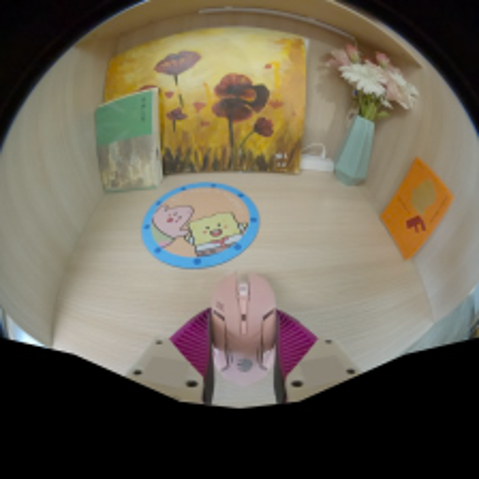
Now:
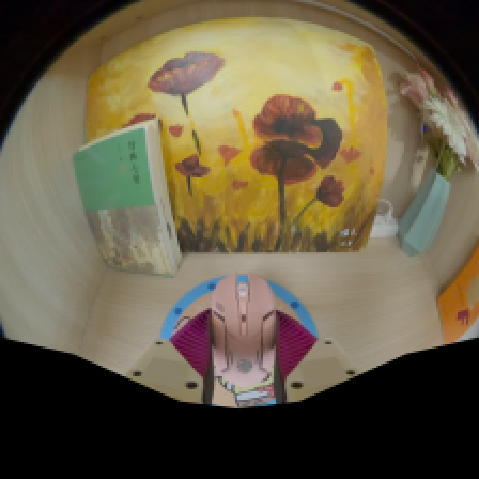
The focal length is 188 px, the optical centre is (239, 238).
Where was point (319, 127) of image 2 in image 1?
[254, 89]
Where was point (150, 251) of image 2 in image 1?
[143, 167]
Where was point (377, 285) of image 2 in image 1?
[310, 193]
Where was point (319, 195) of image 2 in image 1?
[256, 129]
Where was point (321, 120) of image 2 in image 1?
[255, 86]
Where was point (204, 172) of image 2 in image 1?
[183, 117]
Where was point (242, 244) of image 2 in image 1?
[205, 164]
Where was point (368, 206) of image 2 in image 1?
[294, 137]
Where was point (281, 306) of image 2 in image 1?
[230, 196]
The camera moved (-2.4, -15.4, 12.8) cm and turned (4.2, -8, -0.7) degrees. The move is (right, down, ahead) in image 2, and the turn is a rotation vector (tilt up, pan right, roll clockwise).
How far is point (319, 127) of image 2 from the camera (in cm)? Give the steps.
In image 1: (254, 89)
Lens distortion: too large to triangulate
Depth ≈ 19.2 cm
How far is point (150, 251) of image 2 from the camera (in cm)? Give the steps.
In image 1: (143, 167)
Lens distortion: too large to triangulate
Depth ≈ 27.2 cm
